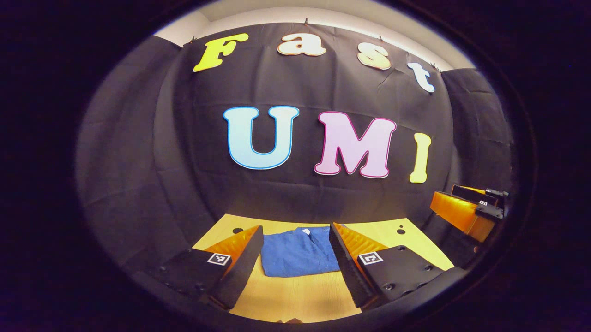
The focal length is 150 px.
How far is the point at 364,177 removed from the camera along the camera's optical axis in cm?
64.9

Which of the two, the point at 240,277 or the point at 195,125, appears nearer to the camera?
the point at 240,277

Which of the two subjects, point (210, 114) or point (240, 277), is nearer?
point (240, 277)

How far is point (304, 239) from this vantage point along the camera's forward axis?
0.600 m

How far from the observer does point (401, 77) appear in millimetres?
480

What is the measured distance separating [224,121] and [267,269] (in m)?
0.733

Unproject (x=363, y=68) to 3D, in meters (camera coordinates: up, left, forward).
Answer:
(0.564, -0.325, 0.492)

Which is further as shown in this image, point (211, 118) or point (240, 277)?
point (211, 118)

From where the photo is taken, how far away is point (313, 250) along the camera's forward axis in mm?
536

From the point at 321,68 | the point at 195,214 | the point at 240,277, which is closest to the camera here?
the point at 240,277

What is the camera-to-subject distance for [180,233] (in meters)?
0.626

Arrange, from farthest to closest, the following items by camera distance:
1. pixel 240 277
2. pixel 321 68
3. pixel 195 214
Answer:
pixel 195 214
pixel 321 68
pixel 240 277

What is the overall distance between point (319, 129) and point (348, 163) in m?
0.212

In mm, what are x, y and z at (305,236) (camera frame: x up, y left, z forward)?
(-345, -46, 619)

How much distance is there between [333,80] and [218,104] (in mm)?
553

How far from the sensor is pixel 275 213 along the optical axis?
749 millimetres

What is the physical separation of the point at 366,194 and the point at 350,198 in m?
0.087

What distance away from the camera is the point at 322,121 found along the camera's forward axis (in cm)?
58.7

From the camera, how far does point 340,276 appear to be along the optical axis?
390 mm

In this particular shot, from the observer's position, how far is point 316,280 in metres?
0.379

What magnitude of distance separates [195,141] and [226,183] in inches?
12.21

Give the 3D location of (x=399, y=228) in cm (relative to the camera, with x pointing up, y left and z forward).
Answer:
(-37.7, -60.1, 64.5)

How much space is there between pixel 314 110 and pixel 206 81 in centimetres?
60.6
